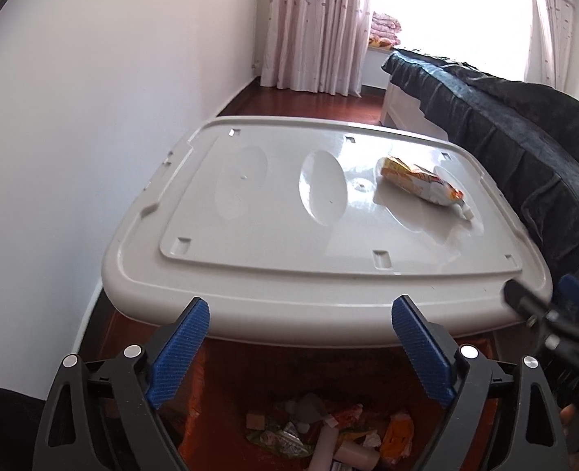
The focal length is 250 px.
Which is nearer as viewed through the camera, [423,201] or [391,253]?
[391,253]

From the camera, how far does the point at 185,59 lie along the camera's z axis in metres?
0.722

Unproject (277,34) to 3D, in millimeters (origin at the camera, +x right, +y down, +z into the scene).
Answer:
(-109, -1501, 1431)

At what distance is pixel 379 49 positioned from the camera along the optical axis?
1.504 m

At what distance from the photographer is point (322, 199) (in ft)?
1.087

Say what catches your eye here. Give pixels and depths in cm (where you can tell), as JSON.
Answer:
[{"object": "bed", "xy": [545, 141]}, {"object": "orange-and-white snack pouch", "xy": [420, 181], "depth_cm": 32.9}, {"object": "white plastic lid", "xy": [300, 222], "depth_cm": 29.9}]

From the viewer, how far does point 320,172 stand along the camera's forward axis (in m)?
0.376

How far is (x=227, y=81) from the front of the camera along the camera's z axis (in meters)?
1.208

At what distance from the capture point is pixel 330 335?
20.7cm

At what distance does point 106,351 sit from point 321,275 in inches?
23.56

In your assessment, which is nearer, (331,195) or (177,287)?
(177,287)

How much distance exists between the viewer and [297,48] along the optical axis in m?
1.479

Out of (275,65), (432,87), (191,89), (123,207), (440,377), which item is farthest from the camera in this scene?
(275,65)

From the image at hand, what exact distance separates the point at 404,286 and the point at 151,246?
288 millimetres

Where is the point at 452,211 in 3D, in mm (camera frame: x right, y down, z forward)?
(253, -37, 332)

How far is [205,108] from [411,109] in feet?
3.137

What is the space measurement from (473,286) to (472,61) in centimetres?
270.9

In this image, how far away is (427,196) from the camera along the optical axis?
1.095 feet
